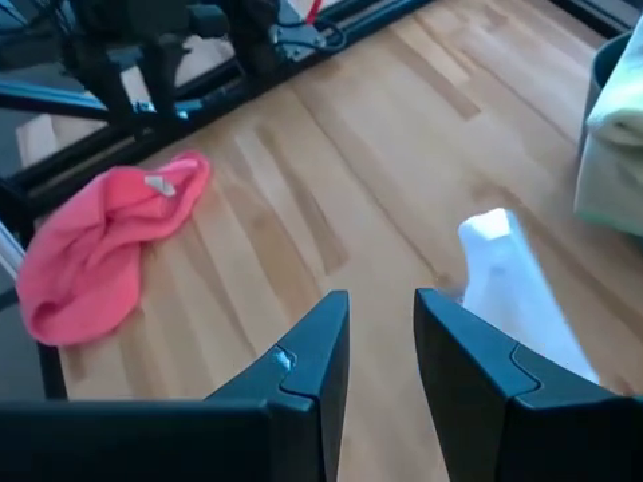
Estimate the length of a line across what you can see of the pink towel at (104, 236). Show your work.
Real size ≈ 20.7 cm
Opposite edges: (43, 343), (143, 171)
Size in pixels = √((143 − 43)² + (343 − 171)²) = 199 px
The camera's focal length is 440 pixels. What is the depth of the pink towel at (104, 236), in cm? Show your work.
Distance from the camera = focal length × real size ÷ size in pixels = 440 × 20.7 ÷ 199 = 45.8 cm
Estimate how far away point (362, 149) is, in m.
0.514
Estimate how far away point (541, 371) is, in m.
0.066
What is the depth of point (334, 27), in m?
0.603
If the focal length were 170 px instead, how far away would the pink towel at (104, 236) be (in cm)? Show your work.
Distance from the camera = focal length × real size ÷ size in pixels = 170 × 20.7 ÷ 199 = 17.7 cm
